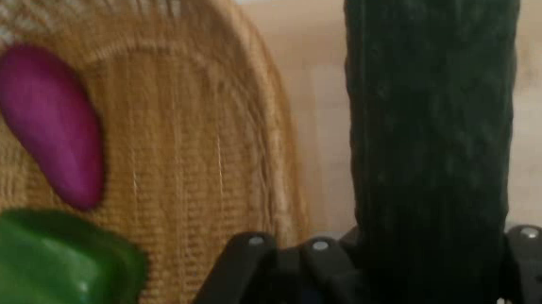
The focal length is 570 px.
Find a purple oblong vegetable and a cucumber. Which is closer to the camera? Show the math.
Purple oblong vegetable: at (52, 126), depth ≈ 31.8 cm
Cucumber: at (431, 89), depth ≈ 11.3 cm
Compare the depths: 11.3 < 31.8
Closer: cucumber
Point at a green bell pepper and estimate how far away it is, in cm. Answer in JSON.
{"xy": [62, 281], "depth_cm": 28.2}
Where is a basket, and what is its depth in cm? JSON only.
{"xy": [217, 182], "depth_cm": 31.9}
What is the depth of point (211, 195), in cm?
32.0
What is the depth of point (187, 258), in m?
0.320
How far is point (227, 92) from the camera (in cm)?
32.4
